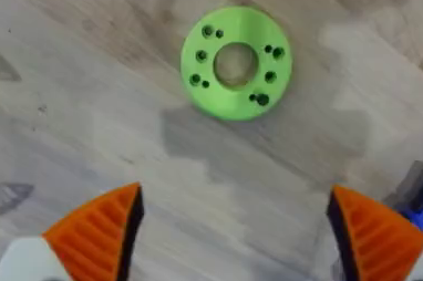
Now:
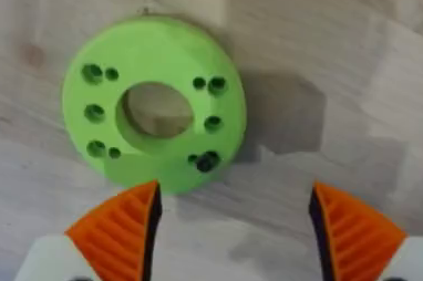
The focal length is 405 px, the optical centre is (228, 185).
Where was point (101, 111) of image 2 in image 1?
[206, 55]
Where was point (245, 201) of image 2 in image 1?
[272, 142]
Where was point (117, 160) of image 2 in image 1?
[206, 90]
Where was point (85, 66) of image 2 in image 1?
[205, 26]
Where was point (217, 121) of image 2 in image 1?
[272, 75]
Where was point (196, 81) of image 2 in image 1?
[267, 47]
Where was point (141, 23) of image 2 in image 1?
[244, 7]
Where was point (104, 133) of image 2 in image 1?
[203, 70]
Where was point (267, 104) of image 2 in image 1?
[300, 75]
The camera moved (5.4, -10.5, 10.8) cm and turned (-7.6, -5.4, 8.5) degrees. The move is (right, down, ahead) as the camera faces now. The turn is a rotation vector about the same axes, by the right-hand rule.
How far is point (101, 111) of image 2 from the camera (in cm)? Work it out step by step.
Same point in image 1: (206, 55)
Lens distortion: small
Without the rotation = (206, 55) rotated by (7.6, 5.4, -8.5) degrees = (220, -4)
Disparity in x = 220 - 101 = 119 px
Pixels from centre = 220 - 228 = -8 px
Depth = (focal length × move right - pixels from centre × move ahead) / disparity = (405 × 5.4 - (-8) × 10.8) / 119 = (2187 - (-86.4)) / 119 = 2273.4 / 119 = 19.1 cm
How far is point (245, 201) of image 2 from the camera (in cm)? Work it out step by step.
Same point in image 1: (272, 142)
Lens distortion: small
Without the rotation = (272, 142) rotated by (7.6, 5.4, -8.5) degrees = (301, 76)
Disparity in y = 76 - 201 = -125 px
Pixels from centre = 76 - 185 = -109 px
Depth = (focal length × move down - pixels from centre × move ahead) / disparity = (405 × (-10.5) - (-109) × 10.8) / (-125) = (-4252.5 - (-1177.2)) / (-125) = -3075.3 / (-125) = 24.6 cm
